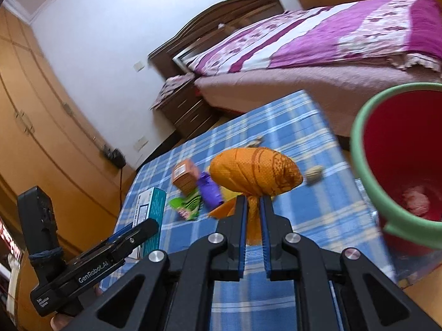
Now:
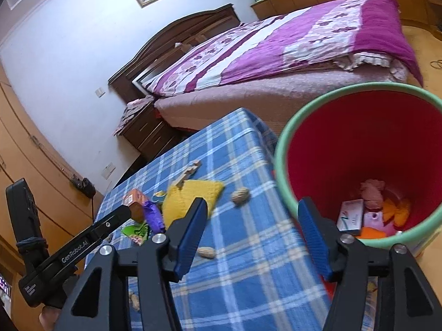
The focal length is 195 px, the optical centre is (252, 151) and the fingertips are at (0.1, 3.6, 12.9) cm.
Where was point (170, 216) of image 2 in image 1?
[232, 189]
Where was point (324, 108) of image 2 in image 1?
[391, 100]
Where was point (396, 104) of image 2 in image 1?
out of view
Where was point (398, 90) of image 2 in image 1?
out of view
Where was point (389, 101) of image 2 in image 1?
out of view
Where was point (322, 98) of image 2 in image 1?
[390, 90]
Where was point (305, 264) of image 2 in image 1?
[380, 244]
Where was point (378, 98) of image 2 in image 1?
[437, 98]
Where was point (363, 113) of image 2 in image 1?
[422, 110]
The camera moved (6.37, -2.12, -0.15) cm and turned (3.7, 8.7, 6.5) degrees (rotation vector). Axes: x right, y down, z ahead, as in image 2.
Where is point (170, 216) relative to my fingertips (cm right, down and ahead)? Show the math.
In image 1: (232, 189)
Lens distortion: too large to triangulate
Depth ~ 26.6 cm
Right of the camera ~ -12.3 cm
Down from the camera ~ 9.9 cm
Offset = (right, down, depth) - fingertips = (-12.3, 9.9, 26.6) - (0.1, 3.6, 12.9) = (-12.4, 6.3, 13.7) cm
Between the fingers? no
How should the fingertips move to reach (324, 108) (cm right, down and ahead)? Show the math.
In image 1: (391, 100)
Lens distortion: too large to triangulate
Depth ~ 28.3 cm
Right of the camera ~ 11.3 cm
Down from the camera ~ -6.8 cm
Offset = (right, down, depth) - fingertips = (11.3, -6.8, 28.3) - (0.1, 3.6, 12.9) = (11.2, -10.4, 15.4) cm
Between the fingers? no
